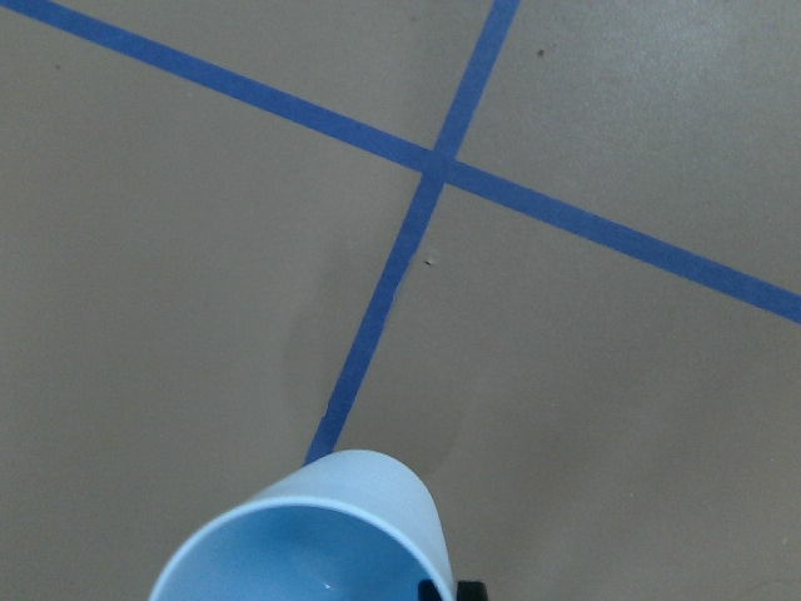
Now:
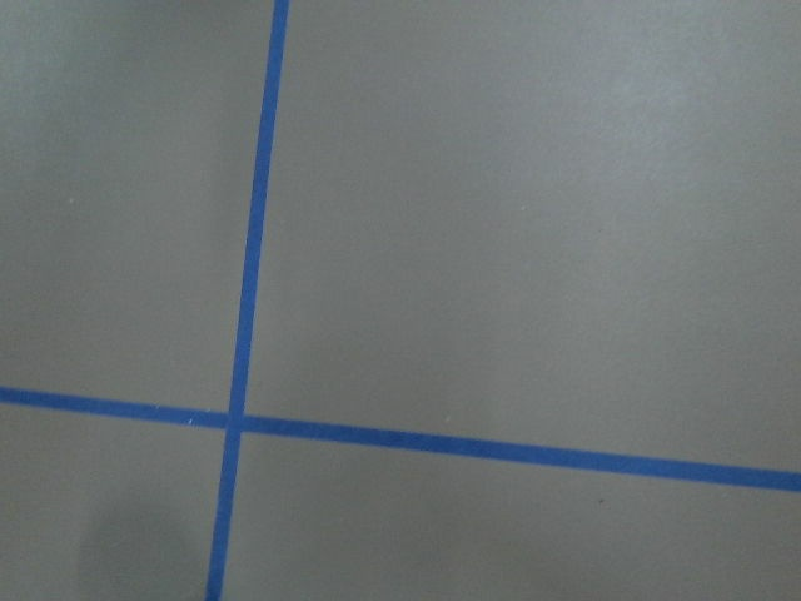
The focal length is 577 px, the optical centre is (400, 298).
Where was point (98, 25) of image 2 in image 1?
out of view
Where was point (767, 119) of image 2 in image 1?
out of view
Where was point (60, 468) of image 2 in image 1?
out of view
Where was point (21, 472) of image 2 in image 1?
out of view
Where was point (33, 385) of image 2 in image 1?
out of view
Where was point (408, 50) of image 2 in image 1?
out of view
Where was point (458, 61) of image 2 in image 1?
out of view
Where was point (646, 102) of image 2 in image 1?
out of view
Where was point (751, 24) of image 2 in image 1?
out of view
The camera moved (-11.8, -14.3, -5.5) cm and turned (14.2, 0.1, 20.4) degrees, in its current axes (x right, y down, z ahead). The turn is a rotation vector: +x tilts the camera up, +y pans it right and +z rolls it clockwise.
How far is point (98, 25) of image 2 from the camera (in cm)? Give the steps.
In image 1: out of view, so can't triangulate
Depth: about 42.2 cm
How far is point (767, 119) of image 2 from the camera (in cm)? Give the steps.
In image 1: out of view, so can't triangulate
Depth: about 34.6 cm
